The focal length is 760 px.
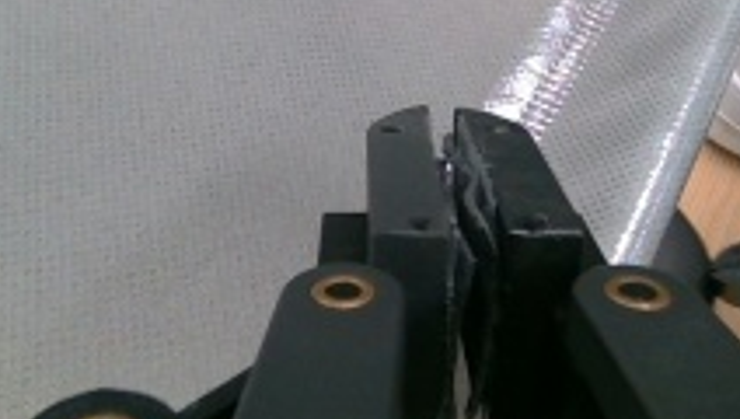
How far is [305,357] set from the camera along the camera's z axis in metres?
0.06

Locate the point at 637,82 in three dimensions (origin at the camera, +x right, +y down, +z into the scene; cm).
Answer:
(4.5, -2.2, 12.7)

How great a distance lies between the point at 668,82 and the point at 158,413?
3.97 inches

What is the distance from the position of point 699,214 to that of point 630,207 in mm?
286

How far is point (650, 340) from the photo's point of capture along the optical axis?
2.55 inches

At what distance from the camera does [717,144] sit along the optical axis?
379mm

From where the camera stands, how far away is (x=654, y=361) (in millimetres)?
63

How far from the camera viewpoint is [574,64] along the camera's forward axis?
13.2 cm

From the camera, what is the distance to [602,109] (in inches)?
4.88

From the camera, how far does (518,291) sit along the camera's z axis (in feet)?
0.26

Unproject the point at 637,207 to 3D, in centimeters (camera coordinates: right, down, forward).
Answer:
(3.5, 0.0, 9.8)

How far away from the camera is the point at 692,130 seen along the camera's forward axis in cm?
12.2

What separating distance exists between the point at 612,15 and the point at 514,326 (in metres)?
0.08

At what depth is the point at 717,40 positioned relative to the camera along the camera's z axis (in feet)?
0.43

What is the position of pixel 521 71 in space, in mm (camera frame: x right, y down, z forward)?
(27, -24, 131)

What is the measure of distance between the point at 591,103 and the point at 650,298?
2.36 inches

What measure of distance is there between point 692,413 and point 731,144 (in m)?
0.35
